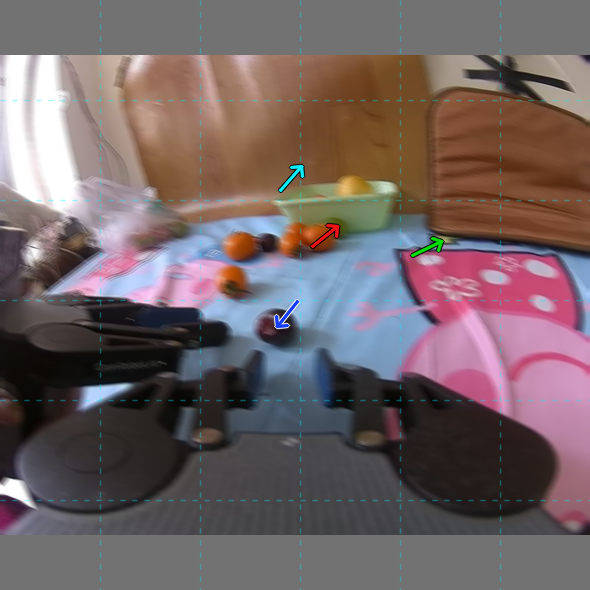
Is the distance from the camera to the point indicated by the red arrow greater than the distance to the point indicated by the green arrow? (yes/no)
Yes.

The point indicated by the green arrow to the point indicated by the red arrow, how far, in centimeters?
~13.0 cm

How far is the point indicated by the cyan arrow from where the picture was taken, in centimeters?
That's 49.4 cm.

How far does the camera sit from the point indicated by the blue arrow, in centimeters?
I'd estimate 17.8 cm.

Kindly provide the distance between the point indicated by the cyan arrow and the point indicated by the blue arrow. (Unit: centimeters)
Approximately 41.4 cm.

